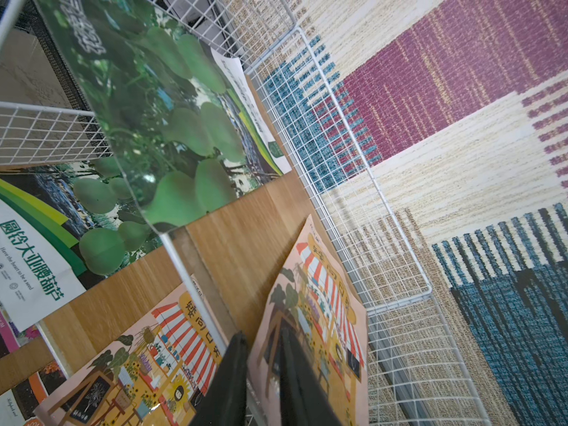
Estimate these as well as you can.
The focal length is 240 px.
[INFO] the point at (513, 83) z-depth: 31.2 cm
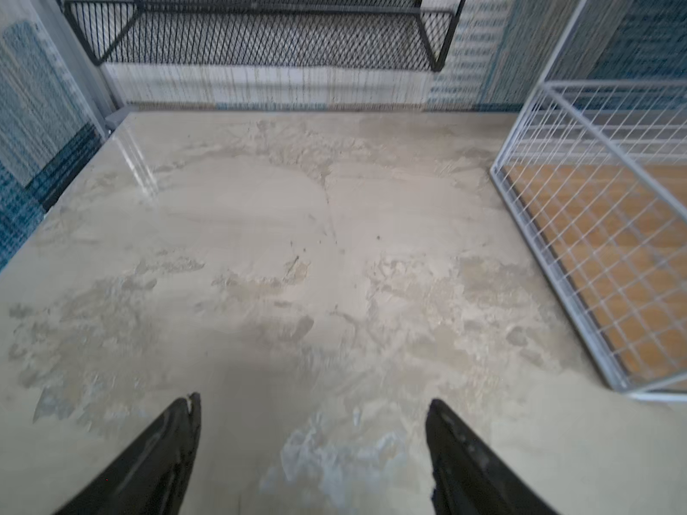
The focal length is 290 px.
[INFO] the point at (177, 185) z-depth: 27.0 cm
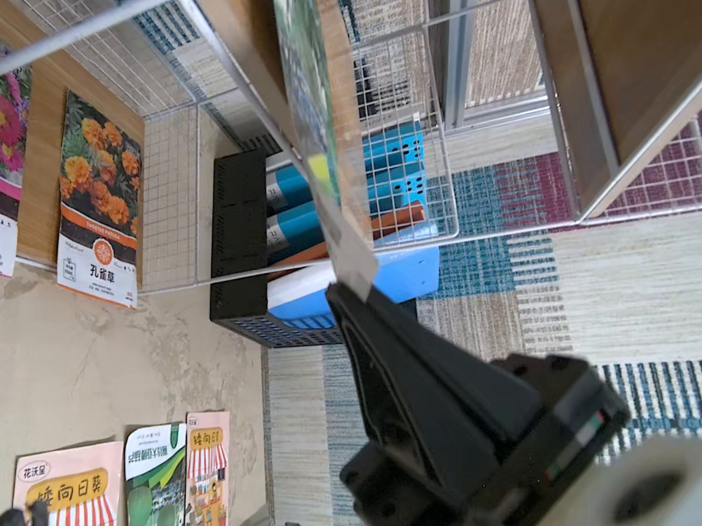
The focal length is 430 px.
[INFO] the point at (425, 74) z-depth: 73.6 cm
